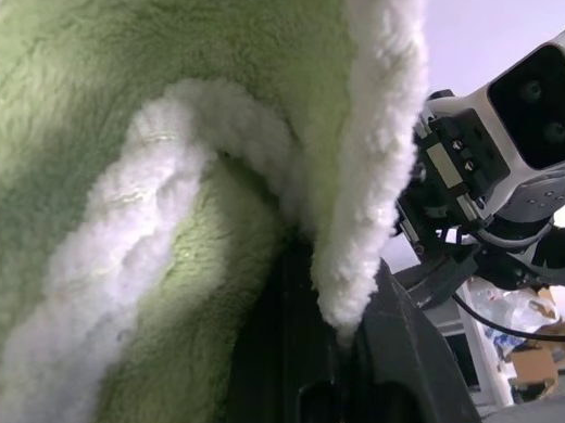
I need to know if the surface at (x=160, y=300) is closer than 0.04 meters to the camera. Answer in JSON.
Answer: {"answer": false}
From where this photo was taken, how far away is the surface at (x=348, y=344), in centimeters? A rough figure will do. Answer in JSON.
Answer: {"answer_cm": 6}
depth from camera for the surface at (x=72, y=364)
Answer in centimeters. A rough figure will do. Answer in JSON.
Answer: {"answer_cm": 7}
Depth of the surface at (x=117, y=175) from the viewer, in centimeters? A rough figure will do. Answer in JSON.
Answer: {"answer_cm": 7}
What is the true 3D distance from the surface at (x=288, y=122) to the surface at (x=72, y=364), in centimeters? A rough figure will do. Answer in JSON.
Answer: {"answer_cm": 5}
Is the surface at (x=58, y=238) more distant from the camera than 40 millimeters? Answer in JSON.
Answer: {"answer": true}
